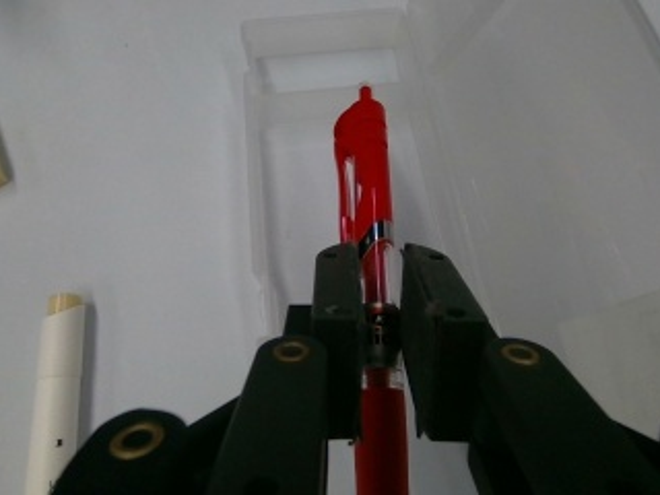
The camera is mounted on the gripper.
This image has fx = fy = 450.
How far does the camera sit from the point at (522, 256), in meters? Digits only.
0.169
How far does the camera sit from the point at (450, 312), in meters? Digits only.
0.072
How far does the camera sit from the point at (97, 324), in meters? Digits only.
0.160
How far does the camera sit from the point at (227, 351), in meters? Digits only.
0.156
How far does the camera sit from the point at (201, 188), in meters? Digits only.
0.182
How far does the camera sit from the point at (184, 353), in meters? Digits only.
0.156
